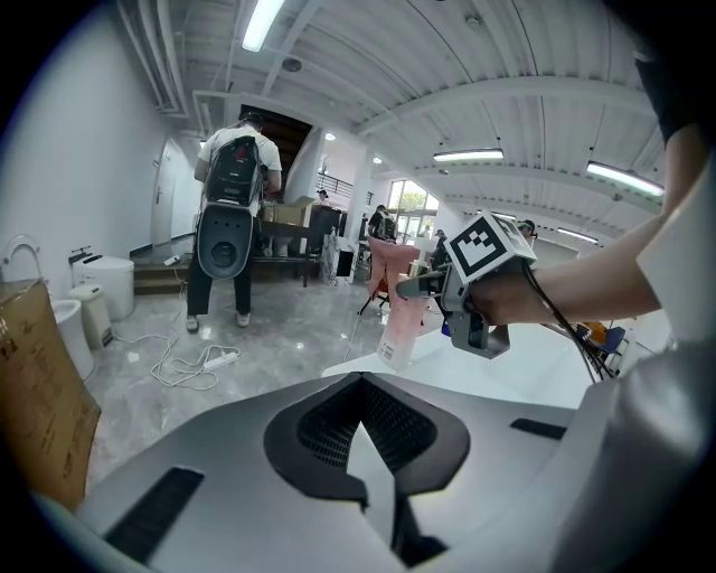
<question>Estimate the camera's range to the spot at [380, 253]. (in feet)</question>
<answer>4.9</answer>
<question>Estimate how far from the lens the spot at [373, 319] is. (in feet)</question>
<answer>6.2</answer>
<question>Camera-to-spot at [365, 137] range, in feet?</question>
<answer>8.3</answer>
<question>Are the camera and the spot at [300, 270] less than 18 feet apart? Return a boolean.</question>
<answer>true</answer>
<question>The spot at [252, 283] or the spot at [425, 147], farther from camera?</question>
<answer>spot at [425, 147]</answer>
